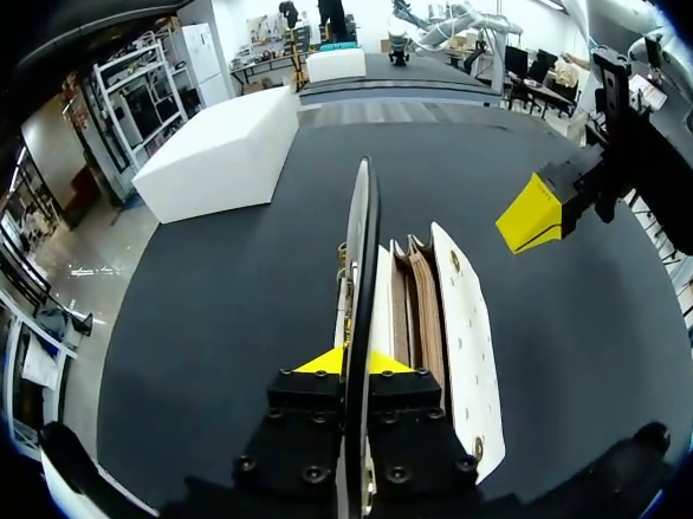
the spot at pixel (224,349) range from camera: 11.5 in
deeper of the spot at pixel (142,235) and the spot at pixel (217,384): the spot at pixel (142,235)
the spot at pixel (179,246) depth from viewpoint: 16.9 in
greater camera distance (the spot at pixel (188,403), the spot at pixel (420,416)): the spot at pixel (188,403)
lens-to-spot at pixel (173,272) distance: 15.3 in
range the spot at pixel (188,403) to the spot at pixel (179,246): 12.4 in
